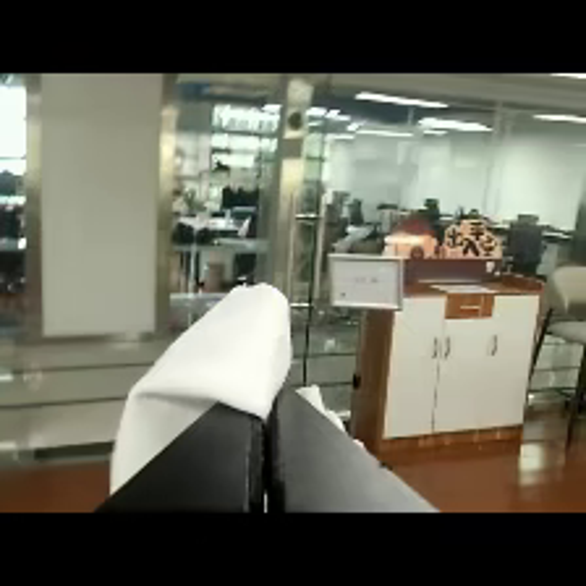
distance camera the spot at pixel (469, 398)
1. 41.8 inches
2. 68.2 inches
2.
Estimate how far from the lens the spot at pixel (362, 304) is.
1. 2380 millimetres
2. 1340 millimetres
2.
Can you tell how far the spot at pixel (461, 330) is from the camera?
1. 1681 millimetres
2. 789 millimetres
1.
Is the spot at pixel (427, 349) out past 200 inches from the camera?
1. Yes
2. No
2.
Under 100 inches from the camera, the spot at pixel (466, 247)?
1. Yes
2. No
1.
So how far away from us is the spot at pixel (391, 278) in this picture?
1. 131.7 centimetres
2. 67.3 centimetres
1.
